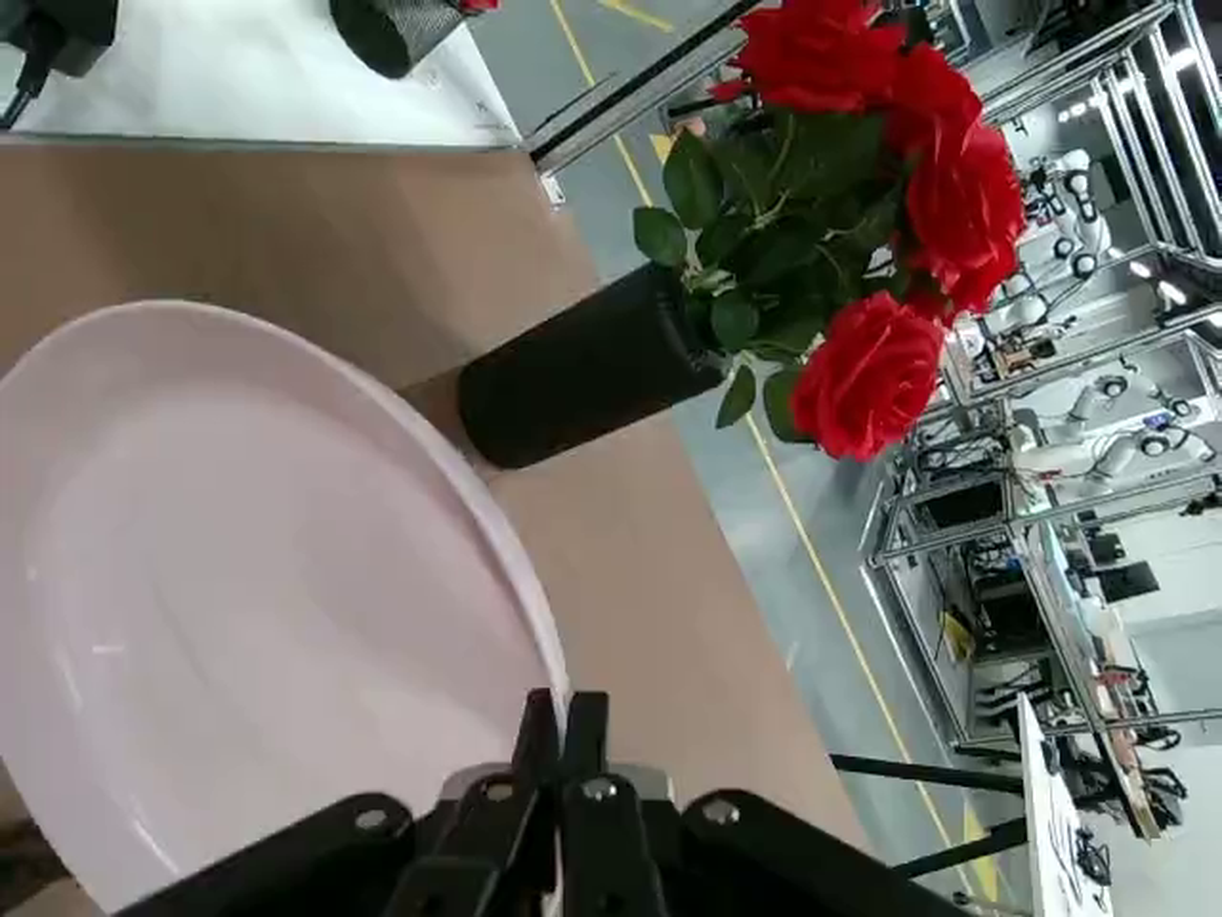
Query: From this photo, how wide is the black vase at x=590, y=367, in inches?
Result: 3.6
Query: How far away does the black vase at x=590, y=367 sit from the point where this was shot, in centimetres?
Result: 50.1
